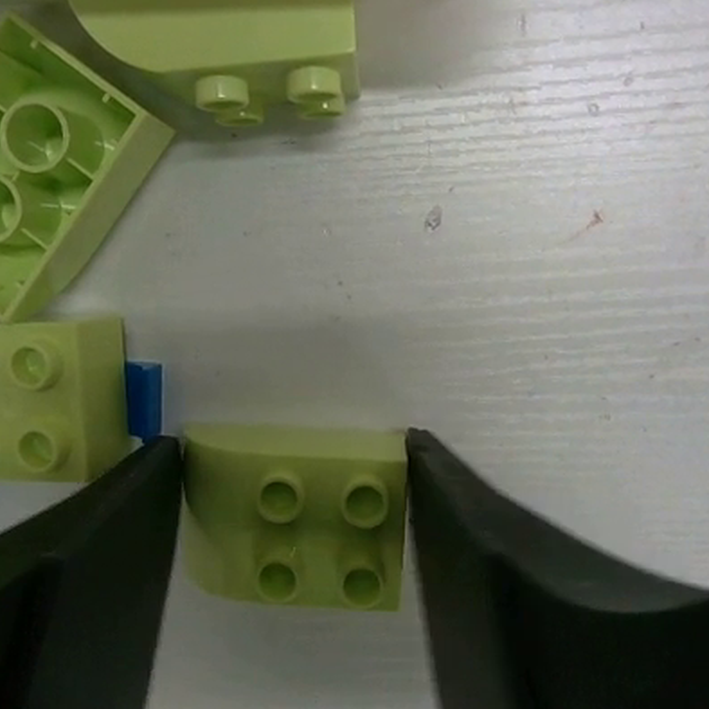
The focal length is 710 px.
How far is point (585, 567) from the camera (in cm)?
7.8
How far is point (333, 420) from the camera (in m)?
0.154
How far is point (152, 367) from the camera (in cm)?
15.2
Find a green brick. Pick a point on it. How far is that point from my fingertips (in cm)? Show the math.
Where the fingertips would meet: at (293, 450), depth ≈ 14.9 cm
Green brick: at (297, 510), depth ≈ 13.1 cm
Ahead = object depth - fingertip depth = 13.1 - 14.9 = -1.8 cm
Right of the fingertips ≈ 0.1 cm
Down from the fingertips ≈ 0.9 cm
Distance = sqrt(ahead^2 + right^2 + down^2) = sqrt((-1.8)^2 + 0.1^2 + 0.9^2) = 2.0 cm
